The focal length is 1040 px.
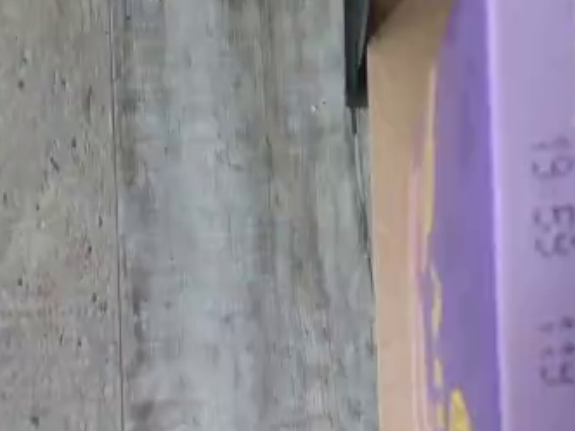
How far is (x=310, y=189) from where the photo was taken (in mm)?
378

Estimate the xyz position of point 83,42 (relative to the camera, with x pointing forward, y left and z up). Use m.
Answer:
(0.384, 0.074, 0.063)

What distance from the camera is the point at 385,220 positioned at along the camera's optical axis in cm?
30.4

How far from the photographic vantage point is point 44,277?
0.38 meters

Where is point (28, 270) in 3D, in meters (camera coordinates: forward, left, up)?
(0.379, 0.093, -0.020)

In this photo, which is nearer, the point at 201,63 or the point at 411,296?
the point at 411,296

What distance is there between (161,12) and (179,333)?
117 mm

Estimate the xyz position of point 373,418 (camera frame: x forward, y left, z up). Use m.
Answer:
(0.372, -0.031, -0.072)

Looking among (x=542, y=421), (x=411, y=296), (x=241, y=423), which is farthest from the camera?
(x=241, y=423)

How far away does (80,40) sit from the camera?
384 mm

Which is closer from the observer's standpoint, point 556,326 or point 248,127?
point 556,326

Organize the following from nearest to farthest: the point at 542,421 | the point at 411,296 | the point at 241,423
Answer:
the point at 542,421 < the point at 411,296 < the point at 241,423

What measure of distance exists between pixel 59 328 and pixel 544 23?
301 mm

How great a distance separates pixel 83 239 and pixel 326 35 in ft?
0.38

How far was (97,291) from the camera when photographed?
378 millimetres

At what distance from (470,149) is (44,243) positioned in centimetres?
28.2

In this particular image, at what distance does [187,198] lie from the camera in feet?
1.24

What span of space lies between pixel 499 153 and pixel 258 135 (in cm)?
28.0

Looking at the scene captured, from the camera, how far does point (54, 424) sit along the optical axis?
1.229 feet

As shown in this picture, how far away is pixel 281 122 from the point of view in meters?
0.38

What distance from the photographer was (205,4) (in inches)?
15.09

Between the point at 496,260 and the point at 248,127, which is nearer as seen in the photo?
the point at 496,260
